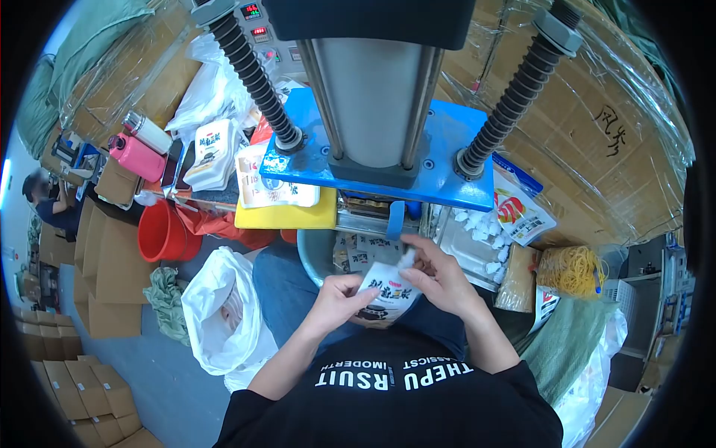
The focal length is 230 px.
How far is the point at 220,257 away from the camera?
66.4cm

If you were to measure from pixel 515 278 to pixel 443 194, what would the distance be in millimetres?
299

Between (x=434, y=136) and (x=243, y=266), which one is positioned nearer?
(x=434, y=136)

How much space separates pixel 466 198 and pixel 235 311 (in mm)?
1029

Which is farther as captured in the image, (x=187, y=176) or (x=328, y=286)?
(x=187, y=176)

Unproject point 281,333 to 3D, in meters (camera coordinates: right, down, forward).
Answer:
(-0.158, 0.252, 0.450)

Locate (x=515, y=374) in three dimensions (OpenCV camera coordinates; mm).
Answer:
(229, 216, 204)

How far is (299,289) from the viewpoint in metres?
0.473

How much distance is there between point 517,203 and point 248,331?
77.7 centimetres

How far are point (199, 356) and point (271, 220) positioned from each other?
22.84 inches

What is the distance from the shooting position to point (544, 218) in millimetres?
274

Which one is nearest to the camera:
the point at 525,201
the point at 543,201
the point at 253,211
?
the point at 543,201

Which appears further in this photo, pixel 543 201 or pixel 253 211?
pixel 253 211

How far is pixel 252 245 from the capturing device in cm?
117.1

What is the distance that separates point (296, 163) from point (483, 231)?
357 millimetres

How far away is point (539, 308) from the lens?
0.310 meters

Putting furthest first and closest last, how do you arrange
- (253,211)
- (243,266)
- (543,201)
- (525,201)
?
(243,266)
(253,211)
(525,201)
(543,201)

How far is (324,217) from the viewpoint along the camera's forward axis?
412 mm

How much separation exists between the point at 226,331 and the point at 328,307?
3.099 feet

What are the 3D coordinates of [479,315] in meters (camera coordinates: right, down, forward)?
(0.170, 0.127, 0.254)

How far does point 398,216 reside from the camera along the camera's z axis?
37.1 cm

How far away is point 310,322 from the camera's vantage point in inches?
11.60

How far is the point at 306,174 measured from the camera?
0.209m
